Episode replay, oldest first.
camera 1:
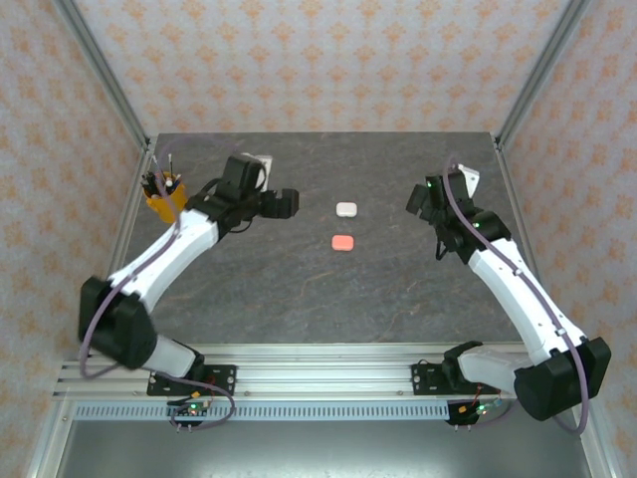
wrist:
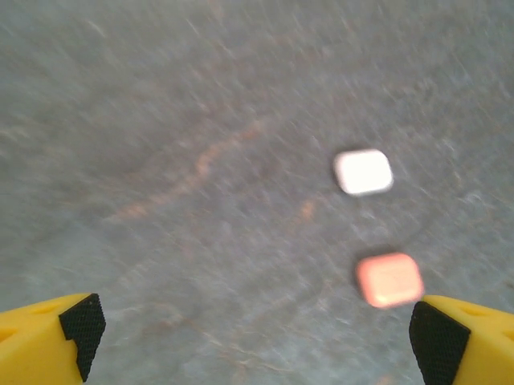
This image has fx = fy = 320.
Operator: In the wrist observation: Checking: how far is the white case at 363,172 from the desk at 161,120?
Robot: ~210 millimeters
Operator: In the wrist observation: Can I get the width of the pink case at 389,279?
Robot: ~61 millimeters
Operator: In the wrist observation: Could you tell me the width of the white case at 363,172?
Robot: ~60 millimeters
